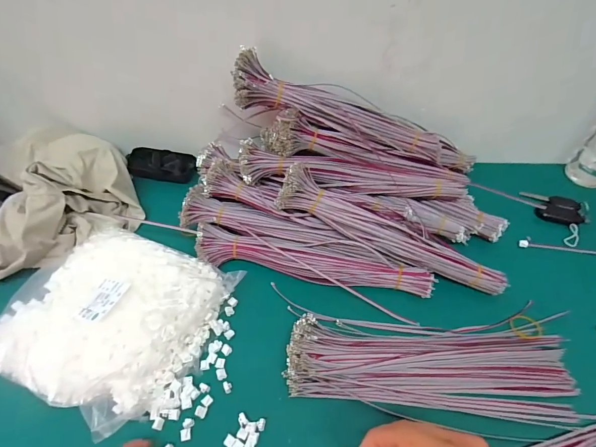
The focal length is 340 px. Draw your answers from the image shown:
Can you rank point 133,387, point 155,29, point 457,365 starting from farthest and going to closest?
point 155,29 → point 457,365 → point 133,387

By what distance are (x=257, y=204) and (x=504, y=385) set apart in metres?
0.342

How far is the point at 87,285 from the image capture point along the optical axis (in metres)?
0.379

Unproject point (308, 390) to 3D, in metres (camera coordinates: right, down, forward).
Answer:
(0.011, 0.171, 0.352)

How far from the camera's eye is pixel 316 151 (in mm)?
449

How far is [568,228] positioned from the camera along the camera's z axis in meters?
0.487

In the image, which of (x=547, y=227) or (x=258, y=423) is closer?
(x=258, y=423)

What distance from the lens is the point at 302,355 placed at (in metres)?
0.348

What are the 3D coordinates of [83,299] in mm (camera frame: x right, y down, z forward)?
(-228, 81, 366)

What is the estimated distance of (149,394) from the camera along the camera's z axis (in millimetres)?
339

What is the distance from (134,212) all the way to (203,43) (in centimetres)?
33.8

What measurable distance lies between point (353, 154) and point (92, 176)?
1.193ft

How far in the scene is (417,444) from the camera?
240mm

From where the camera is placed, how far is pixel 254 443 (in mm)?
326

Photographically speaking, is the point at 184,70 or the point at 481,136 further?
the point at 184,70

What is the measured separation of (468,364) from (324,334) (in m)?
0.160

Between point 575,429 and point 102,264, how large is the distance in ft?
1.700

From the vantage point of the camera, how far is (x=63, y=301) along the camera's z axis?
377mm

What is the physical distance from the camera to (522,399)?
35.8 cm

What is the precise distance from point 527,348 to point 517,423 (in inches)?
3.22

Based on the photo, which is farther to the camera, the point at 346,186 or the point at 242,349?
the point at 346,186

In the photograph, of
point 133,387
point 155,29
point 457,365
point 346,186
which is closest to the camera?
point 133,387

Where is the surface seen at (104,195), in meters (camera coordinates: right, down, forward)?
(-0.270, -0.039, 0.480)
